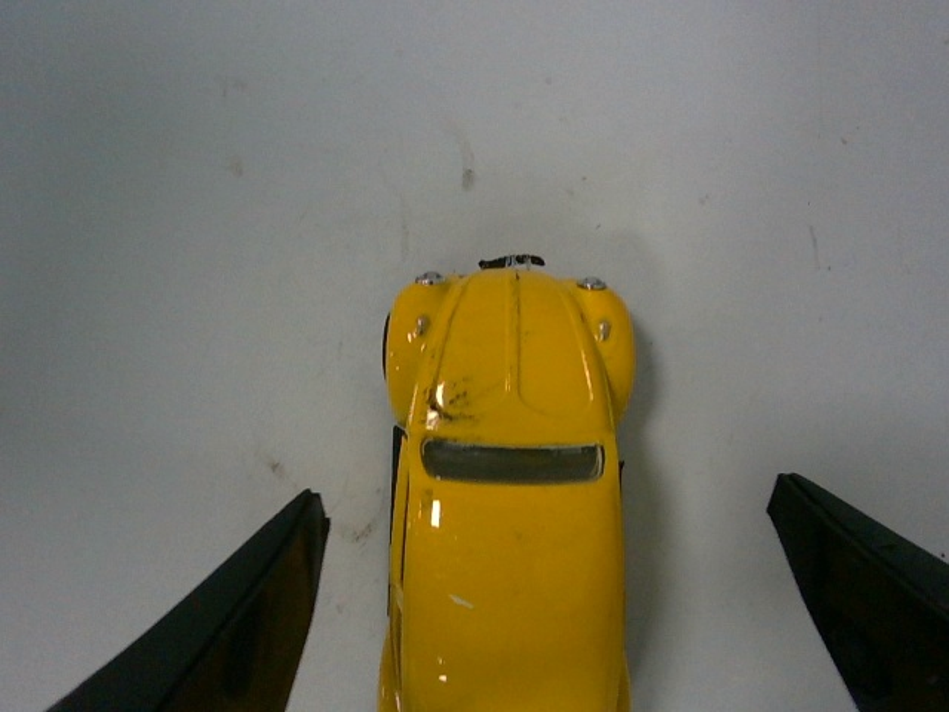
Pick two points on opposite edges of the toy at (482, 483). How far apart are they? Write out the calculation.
True size ≈ 3.8 cm
Edge pixels: (393, 482), (618, 485)
Size in the image = √((618 − 393)² + (485 − 482)²) = 225 px
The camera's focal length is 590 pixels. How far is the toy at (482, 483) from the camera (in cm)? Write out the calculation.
Distance = focal length × true size ÷ size in the image = 590 × 3.8 ÷ 225 = 10.0 cm
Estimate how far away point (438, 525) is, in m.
0.095
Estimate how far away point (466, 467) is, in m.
0.098
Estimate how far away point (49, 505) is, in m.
0.126
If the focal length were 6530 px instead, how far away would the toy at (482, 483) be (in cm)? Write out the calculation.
Distance = focal length × true size ÷ size in the image = 6530 × 3.8 ÷ 225 = 110.3 cm
